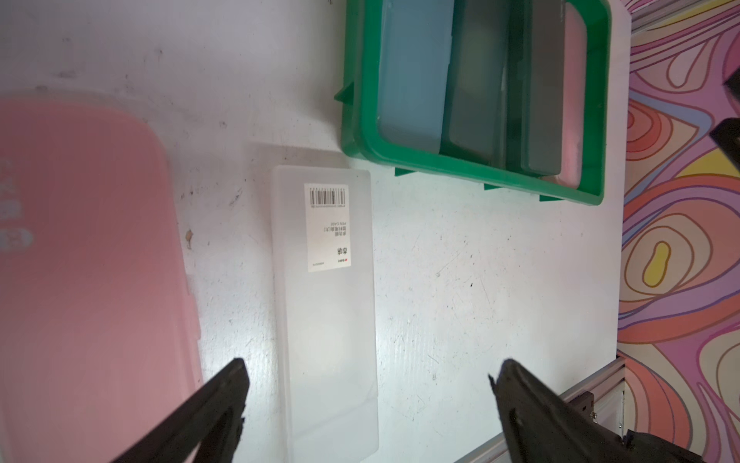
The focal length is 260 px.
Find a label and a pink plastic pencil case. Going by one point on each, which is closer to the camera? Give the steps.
Label: at (327, 198), depth ~ 17.6 cm
Pink plastic pencil case: at (101, 330), depth ~ 12.9 cm
Compare the depths: 12.9 < 17.6
Closer: pink plastic pencil case
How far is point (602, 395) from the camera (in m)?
0.528
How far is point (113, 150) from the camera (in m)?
0.130
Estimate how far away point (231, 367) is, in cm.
8.8
